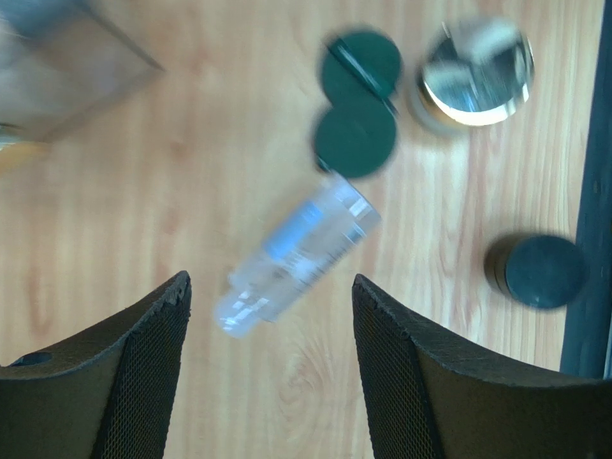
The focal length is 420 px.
Moving the gripper 2.9 centimetres ahead, are its fingertips left short of the tube @ (299, 251)? Answer in JSON.

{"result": true}

Does the compact @ (356, 104) lie more than 10 centimetres away from the gripper's fingertips in a direct line? Answer in JSON.

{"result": true}

If the gripper wants to line up with the tube @ (299, 251), which way should it move laterally? Answer in JSON.

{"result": "right"}

